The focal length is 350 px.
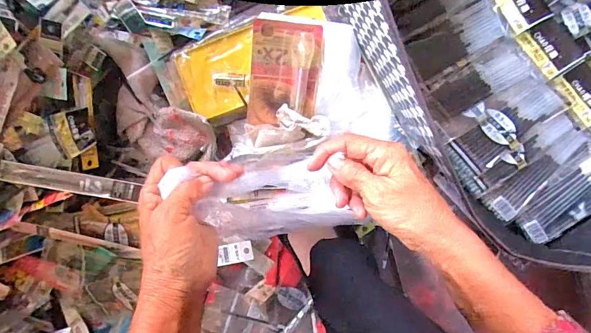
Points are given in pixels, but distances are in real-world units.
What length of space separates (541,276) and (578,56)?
294 mm

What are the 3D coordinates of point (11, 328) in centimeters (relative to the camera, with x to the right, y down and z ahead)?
(-38.4, 21.9, 48.0)

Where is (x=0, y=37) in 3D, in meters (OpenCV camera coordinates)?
(-0.355, -0.155, 0.428)

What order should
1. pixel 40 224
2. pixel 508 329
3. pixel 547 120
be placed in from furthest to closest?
pixel 40 224 > pixel 547 120 > pixel 508 329

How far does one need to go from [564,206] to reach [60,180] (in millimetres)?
616

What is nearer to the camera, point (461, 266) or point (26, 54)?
point (461, 266)

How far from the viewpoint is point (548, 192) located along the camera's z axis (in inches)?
16.37

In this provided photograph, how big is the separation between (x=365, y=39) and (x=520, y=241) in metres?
0.31

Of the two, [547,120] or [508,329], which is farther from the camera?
[547,120]

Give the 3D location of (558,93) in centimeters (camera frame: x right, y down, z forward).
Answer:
(29.6, -8.3, 39.9)

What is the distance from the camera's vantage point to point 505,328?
0.24 metres

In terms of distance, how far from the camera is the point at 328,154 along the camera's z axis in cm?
29.6

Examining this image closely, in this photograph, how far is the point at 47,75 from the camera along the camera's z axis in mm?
452

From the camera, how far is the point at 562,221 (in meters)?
0.42

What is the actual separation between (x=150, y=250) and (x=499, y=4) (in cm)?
43.8

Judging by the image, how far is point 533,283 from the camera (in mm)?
500

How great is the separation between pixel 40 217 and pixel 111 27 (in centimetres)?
26.9

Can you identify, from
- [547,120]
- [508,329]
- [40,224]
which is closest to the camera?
[508,329]

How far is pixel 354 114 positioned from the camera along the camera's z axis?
0.48 m

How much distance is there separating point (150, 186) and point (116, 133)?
264mm

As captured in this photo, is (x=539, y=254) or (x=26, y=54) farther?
(x=26, y=54)

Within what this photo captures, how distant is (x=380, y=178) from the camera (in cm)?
27.4

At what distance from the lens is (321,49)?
449 mm
